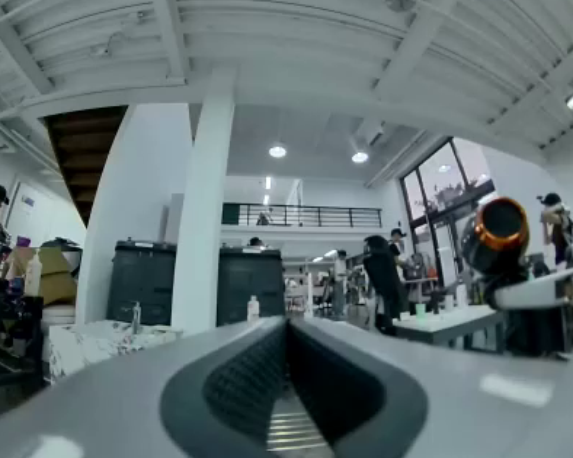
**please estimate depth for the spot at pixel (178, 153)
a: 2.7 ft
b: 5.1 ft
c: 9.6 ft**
c: 9.6 ft

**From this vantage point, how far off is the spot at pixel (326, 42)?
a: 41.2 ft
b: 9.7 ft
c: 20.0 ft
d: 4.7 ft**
d: 4.7 ft

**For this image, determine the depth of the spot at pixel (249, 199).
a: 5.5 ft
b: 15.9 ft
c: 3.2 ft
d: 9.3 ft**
b: 15.9 ft

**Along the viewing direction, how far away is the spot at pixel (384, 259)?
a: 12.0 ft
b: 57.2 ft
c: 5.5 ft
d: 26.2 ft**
c: 5.5 ft

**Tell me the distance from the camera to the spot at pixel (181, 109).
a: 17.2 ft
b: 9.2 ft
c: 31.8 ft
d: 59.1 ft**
b: 9.2 ft

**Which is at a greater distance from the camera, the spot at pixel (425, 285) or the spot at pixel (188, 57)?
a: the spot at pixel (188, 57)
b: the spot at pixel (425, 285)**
b: the spot at pixel (425, 285)

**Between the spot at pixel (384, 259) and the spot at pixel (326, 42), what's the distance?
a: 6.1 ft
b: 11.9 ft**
a: 6.1 ft

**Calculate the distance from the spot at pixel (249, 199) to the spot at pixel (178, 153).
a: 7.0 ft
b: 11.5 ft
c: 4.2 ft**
a: 7.0 ft

